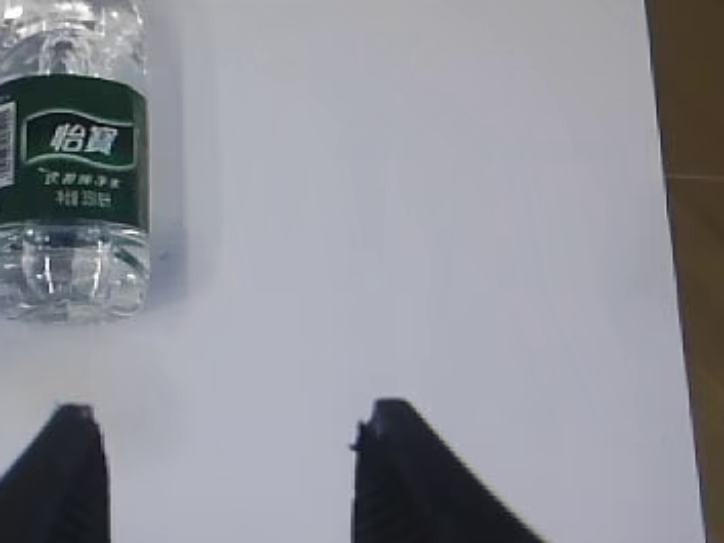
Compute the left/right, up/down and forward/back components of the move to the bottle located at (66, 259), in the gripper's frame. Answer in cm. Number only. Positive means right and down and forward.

-5.3, 8.3, 21.5

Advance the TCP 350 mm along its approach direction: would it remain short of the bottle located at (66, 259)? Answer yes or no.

no

